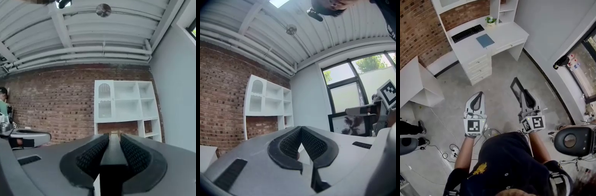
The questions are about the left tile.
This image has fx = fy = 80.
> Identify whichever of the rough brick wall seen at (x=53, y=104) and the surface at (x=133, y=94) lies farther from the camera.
the rough brick wall seen at (x=53, y=104)
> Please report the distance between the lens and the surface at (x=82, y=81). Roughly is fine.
143 cm
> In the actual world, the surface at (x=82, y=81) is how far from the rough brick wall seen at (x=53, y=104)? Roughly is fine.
67 cm
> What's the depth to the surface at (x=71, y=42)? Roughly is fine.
125 cm
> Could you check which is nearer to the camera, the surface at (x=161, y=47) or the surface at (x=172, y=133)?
the surface at (x=172, y=133)
